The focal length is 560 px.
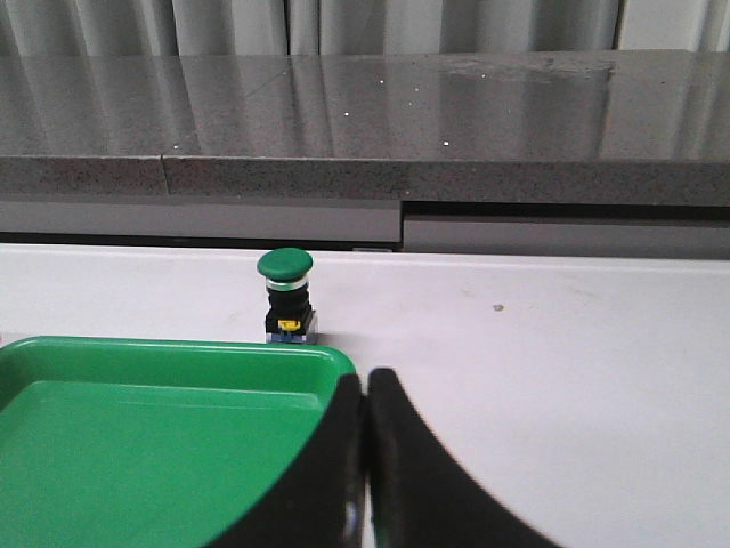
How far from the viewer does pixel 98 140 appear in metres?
0.579

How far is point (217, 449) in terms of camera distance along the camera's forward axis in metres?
0.337

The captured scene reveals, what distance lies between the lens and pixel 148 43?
1.054 meters

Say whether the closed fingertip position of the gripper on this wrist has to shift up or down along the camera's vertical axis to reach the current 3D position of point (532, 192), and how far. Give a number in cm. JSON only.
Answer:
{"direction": "up", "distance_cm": 9.2}

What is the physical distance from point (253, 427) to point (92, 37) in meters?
0.939

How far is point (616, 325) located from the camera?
17.19 inches

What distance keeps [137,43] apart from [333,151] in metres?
0.734

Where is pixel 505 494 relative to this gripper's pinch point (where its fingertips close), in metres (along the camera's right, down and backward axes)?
(0.075, 0.094, -0.188)

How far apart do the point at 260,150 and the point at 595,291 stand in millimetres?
328

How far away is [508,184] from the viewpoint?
0.497 m

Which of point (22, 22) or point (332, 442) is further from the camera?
point (22, 22)

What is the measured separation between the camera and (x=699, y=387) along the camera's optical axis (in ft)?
1.228

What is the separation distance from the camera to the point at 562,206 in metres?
0.521

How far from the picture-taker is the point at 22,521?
296 millimetres

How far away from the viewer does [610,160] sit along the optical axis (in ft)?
1.578

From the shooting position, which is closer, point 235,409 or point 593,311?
point 235,409

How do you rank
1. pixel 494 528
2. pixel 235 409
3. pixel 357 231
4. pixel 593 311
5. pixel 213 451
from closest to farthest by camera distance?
1. pixel 494 528
2. pixel 213 451
3. pixel 235 409
4. pixel 593 311
5. pixel 357 231

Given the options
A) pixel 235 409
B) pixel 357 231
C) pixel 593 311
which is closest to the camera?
pixel 235 409

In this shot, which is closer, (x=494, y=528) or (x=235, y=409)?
(x=494, y=528)

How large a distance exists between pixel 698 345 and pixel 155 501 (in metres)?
0.379

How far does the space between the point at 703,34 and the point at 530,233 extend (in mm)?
704

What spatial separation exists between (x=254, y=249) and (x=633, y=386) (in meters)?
0.368

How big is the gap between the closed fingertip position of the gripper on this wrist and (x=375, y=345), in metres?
0.310

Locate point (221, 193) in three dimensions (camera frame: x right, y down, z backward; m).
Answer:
(-0.133, -0.064, -0.535)

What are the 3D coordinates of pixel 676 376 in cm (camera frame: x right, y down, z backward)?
(21.4, 7.8, -38.5)

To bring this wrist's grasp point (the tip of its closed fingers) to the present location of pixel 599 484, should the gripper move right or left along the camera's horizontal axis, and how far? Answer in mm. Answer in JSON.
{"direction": "right", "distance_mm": 127}

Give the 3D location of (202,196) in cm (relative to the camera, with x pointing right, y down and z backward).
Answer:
(-15.7, -6.3, -55.6)
